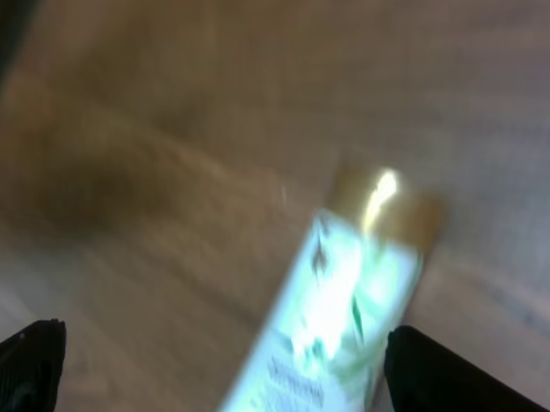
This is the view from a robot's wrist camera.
<question>How far do the fingertips need to slide left or right to match up with the gold cap?</question>
<answer>83 mm to the right</answer>
<question>What is the projected distance from the fingertips to the gold cap along the approach direction?</question>
<answer>117 mm</answer>
